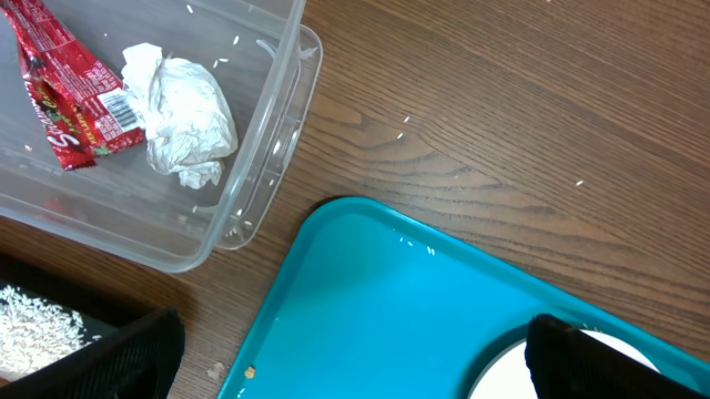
sideways + vertical offset from gripper axis to the red wrapper near x=74, y=89
left 7.4in; up 1.4in
What is the projected distance from the fingertips to the red wrapper near x=74, y=89 along the approach direction?
6.9in
